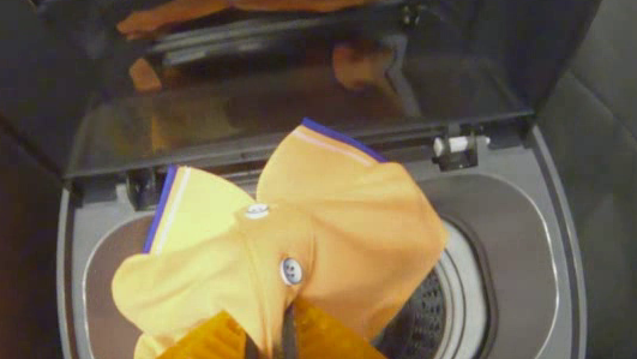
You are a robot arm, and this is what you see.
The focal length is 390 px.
Estimate the real-world distance between pixel (551, 251) and pixel (448, 108). Answer in centimetres.
13.3
Estimate the real-world distance between pixel (140, 34) and the top-loading washing machine near (532, 241). Answer in centimetres.
27.7
Estimate the real-world distance between pixel (253, 78) and the lid hinge near (456, 147). Answer in centimetres.
14.5
Estimate the real-world distance between pixel (469, 275) and pixel (17, 233). Answer in centimetres.
35.0
For this image, is the camera closer to pixel (253, 78) or not, when compared with pixel (526, 107)?
yes
Tell me how far into the scene pixel (448, 108) sits, measured from the camera. Answer in centimetres.
22.5
